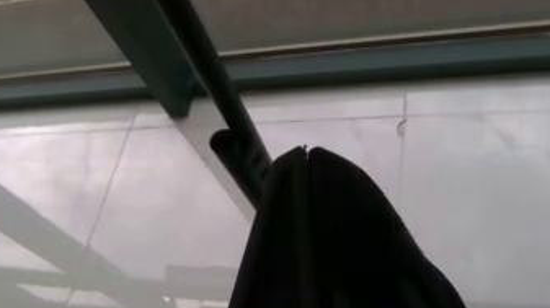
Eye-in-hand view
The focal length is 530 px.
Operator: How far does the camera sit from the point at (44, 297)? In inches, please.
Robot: About 52.9 in
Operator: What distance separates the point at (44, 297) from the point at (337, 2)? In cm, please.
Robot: About 106.1 cm
